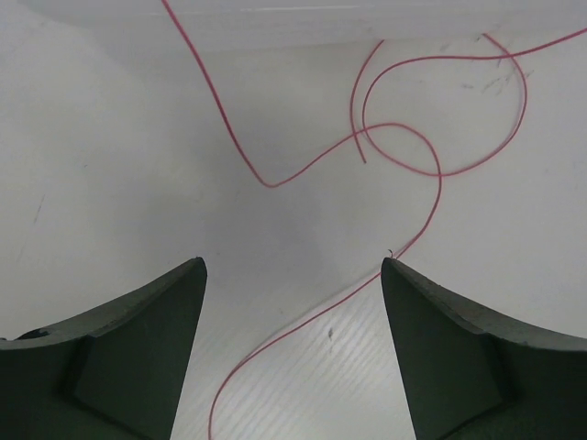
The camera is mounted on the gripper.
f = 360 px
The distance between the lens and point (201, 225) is 209 millimeters.
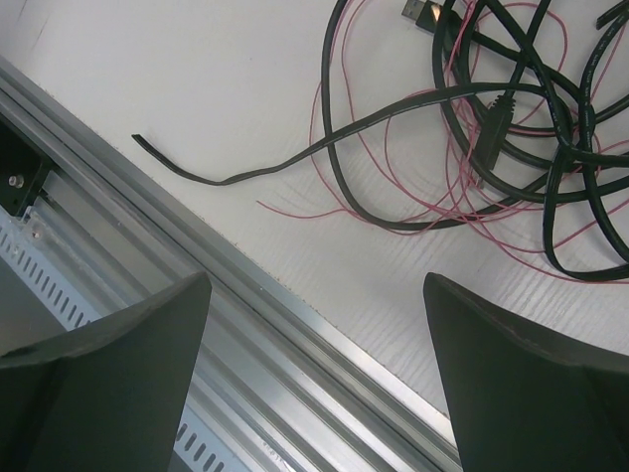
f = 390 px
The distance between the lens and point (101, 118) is 361 millimeters.
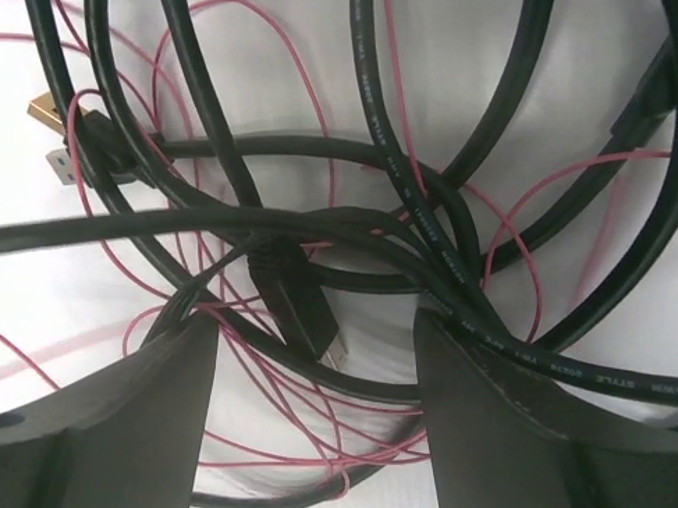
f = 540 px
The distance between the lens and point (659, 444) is 63 millimeters.
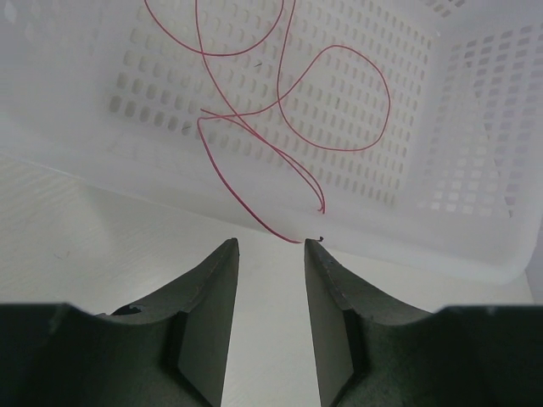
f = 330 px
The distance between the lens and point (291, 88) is 262 millimeters.
